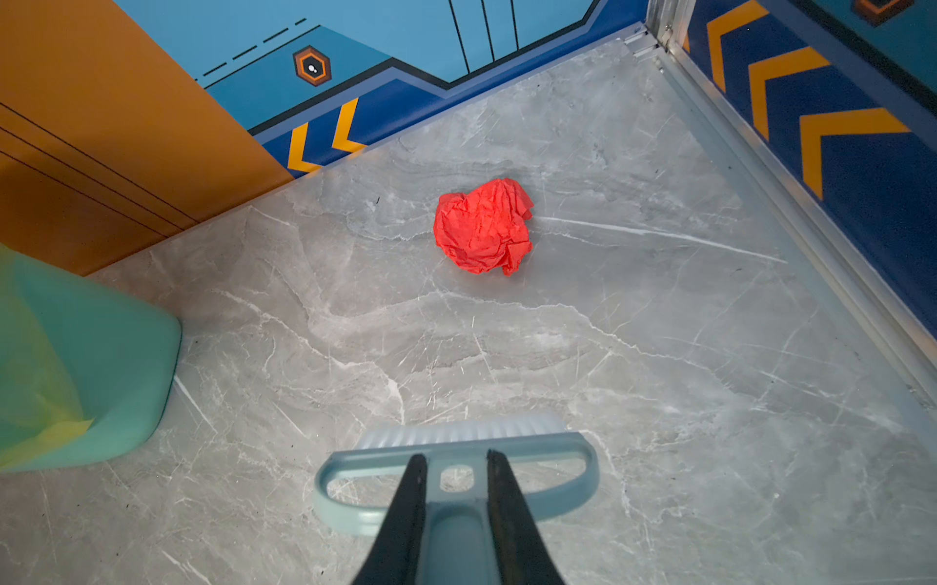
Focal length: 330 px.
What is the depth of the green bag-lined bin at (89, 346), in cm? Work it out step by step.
Physical span ≈ 19.4 cm
Opposite edges: (90, 281), (90, 462)
Span in pixels = 462 - 281 = 181 px
Distance = focal length · physical span / span in pixels = 330 · 19.4 / 181 = 35.4 cm
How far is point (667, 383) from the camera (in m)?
0.27
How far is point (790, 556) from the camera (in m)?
0.22
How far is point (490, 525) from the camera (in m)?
0.07
